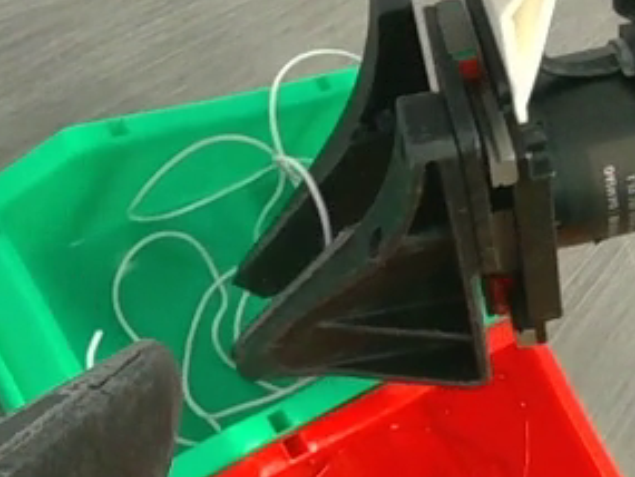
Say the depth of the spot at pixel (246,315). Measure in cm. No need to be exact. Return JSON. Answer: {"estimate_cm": 42}
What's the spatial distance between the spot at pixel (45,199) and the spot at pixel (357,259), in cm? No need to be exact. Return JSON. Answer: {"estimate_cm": 14}
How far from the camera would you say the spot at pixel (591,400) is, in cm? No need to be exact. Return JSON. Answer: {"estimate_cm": 49}
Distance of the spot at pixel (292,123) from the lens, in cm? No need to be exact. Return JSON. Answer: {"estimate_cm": 40}
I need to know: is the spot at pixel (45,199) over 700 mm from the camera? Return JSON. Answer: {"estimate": false}
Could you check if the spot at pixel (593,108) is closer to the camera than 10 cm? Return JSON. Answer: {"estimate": false}
